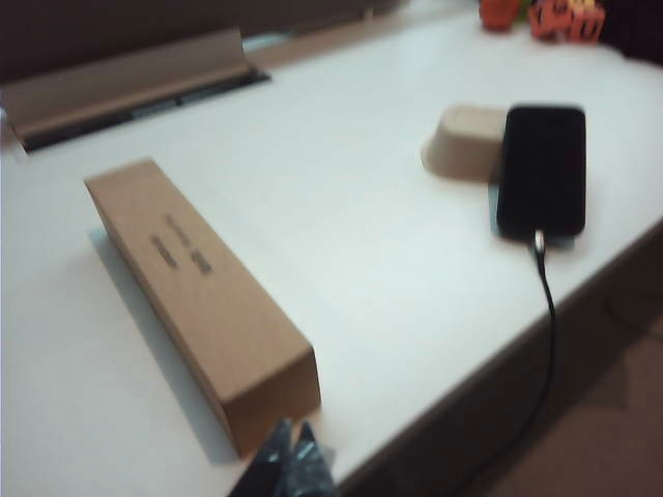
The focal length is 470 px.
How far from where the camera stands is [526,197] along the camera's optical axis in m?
0.474

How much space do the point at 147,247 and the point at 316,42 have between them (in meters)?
0.673

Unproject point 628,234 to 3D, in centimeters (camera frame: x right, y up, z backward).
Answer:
(29.3, 1.6, -48.1)

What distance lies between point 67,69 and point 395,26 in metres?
0.617

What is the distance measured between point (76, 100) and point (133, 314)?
0.448 meters

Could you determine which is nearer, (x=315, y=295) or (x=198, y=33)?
(x=315, y=295)

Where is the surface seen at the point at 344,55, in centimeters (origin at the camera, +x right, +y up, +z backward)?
(0.7, 35.4, -85.8)

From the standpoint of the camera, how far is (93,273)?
1.468 feet

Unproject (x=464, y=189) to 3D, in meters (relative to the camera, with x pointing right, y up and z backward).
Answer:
(0.143, 0.069, -0.543)

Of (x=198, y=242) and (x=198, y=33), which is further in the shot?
(x=198, y=33)

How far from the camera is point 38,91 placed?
2.171ft

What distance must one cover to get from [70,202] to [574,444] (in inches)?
45.54

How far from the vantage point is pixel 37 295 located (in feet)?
1.402

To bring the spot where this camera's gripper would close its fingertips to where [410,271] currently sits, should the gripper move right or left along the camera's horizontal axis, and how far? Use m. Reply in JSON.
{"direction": "right", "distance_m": 0.076}

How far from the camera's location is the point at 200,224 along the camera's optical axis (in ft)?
1.294

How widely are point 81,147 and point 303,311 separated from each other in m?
0.420

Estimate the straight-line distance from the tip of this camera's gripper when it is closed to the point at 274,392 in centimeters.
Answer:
21.4

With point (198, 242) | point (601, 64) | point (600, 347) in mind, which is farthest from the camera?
point (600, 347)

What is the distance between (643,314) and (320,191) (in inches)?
50.64

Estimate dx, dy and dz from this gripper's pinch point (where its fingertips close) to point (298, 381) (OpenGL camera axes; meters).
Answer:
(-0.018, -0.049, -0.215)

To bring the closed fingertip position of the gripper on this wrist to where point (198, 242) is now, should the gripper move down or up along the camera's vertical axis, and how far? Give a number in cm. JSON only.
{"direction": "up", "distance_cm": 4.3}

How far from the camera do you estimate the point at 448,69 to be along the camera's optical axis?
804 mm

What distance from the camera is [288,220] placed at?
0.505 metres

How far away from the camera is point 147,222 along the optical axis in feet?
1.301

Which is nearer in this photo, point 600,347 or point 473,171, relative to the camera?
point 473,171

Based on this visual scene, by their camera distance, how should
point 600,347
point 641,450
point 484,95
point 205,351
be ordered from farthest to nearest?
point 600,347
point 641,450
point 484,95
point 205,351

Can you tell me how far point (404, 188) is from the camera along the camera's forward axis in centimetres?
54.7
